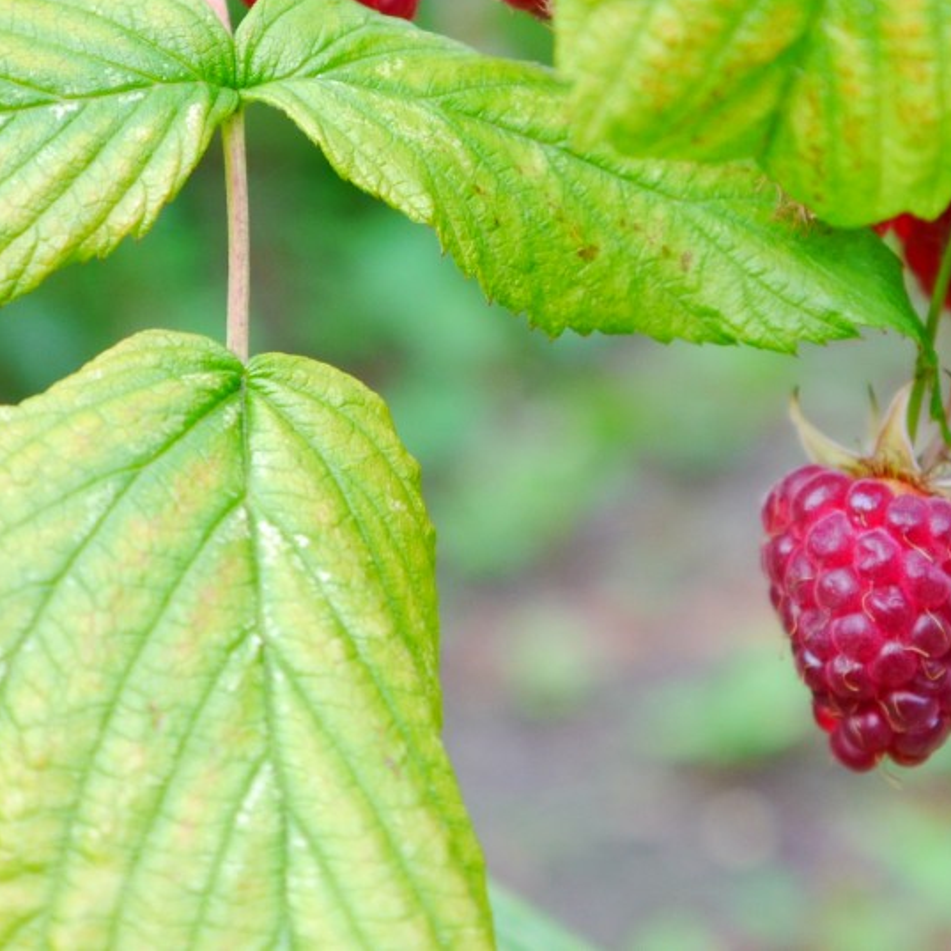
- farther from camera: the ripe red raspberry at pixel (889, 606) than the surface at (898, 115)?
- Yes.
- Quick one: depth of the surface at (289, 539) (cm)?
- ~20.8 cm.
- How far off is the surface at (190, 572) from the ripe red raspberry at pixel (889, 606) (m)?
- ~0.058 m.
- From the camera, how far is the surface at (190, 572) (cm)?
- ~20.5 cm.
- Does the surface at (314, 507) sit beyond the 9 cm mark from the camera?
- Yes.
